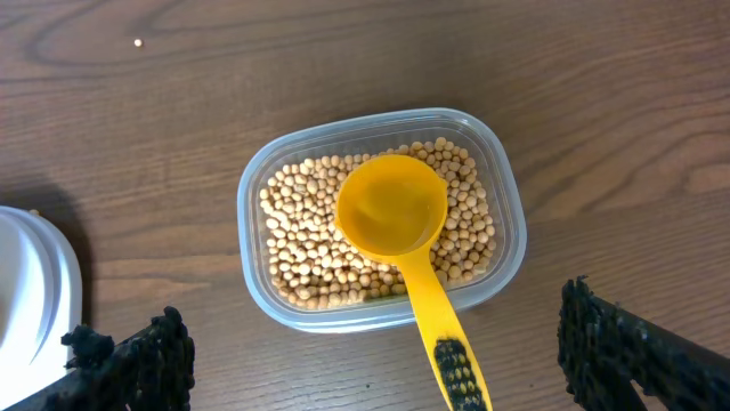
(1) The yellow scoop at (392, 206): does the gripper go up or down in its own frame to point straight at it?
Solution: down
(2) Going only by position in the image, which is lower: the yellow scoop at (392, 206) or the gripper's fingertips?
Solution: the gripper's fingertips
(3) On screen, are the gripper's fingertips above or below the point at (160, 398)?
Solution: above
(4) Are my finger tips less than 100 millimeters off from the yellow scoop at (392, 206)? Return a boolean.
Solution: false
